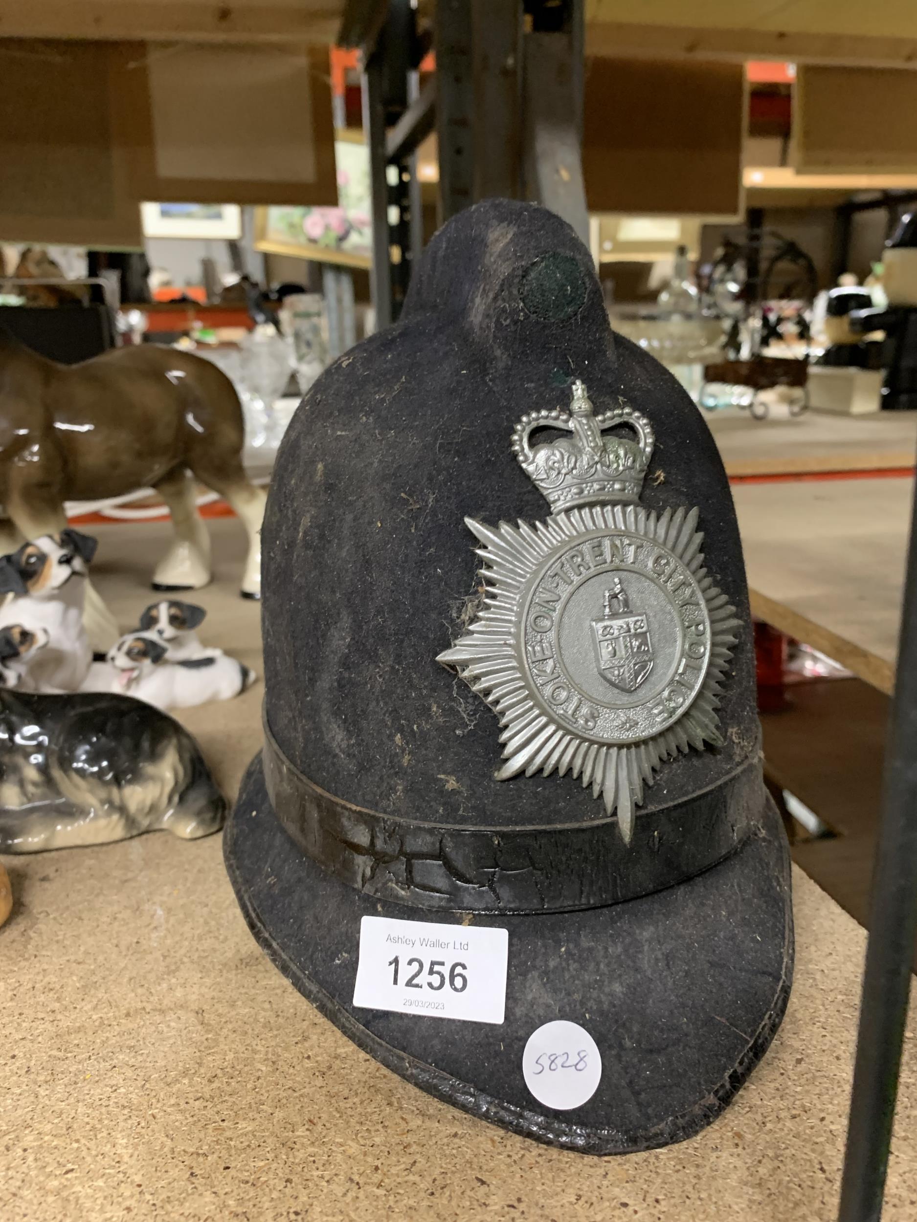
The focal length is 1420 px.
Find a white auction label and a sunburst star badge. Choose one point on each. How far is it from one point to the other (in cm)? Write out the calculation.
White auction label: at (432, 969), depth ≈ 35.6 cm
Sunburst star badge: at (598, 616), depth ≈ 34.5 cm
Offset in the image plane ≈ 9.8 cm
Depth offset = 35.6 − 34.5 = 1.1 cm
Total distance = √(offset in the image plane² + depth offset²) = √(9.8² + 1.1²) = 9.9 cm
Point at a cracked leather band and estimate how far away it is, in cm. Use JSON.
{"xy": [509, 849], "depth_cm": 35.3}
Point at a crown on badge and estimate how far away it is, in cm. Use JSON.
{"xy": [585, 453], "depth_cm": 35.0}
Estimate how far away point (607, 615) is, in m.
0.345
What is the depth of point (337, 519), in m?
0.364
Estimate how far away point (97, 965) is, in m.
0.421
